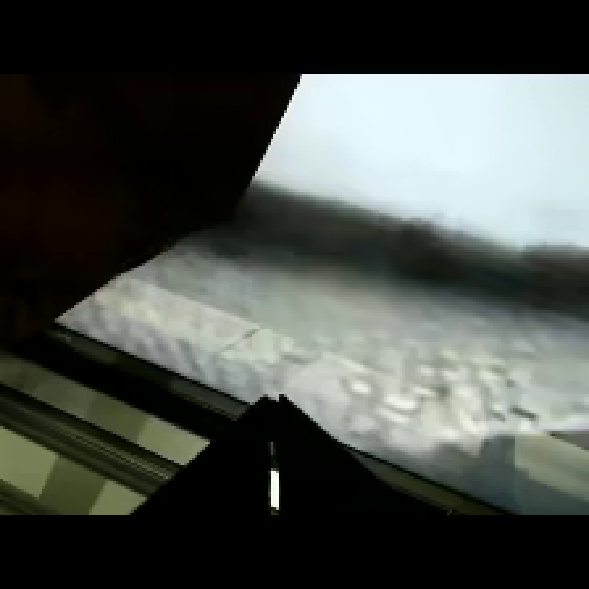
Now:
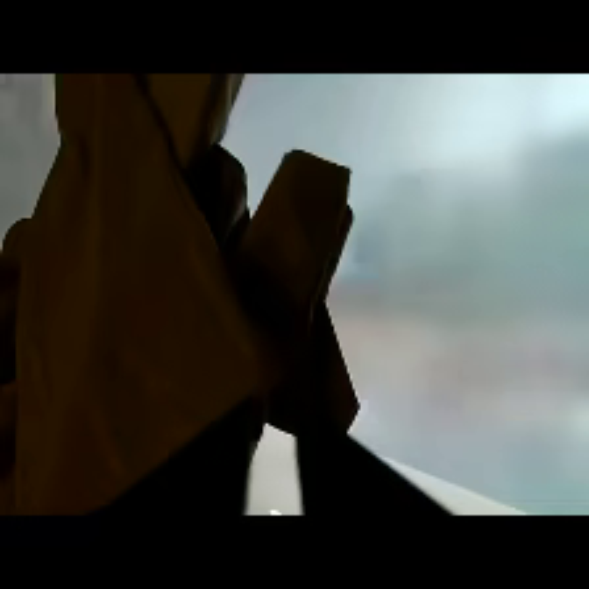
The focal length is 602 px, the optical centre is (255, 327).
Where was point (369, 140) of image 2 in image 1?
out of view
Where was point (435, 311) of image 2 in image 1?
out of view
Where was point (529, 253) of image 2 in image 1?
out of view
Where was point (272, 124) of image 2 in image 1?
out of view
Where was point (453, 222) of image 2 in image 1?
out of view
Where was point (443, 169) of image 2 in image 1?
out of view
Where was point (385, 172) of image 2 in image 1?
out of view
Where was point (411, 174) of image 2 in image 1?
out of view
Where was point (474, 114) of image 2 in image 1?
out of view
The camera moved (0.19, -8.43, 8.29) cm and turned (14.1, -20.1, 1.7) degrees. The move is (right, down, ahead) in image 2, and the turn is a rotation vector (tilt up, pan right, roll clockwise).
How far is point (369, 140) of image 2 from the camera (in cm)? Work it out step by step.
Same point in image 1: out of view, so can't triangulate
Depth by eye ≈ 26.9 cm
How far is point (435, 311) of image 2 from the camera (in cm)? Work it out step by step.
Same point in image 1: out of view, so can't triangulate
Depth by eye ≈ 25.4 cm
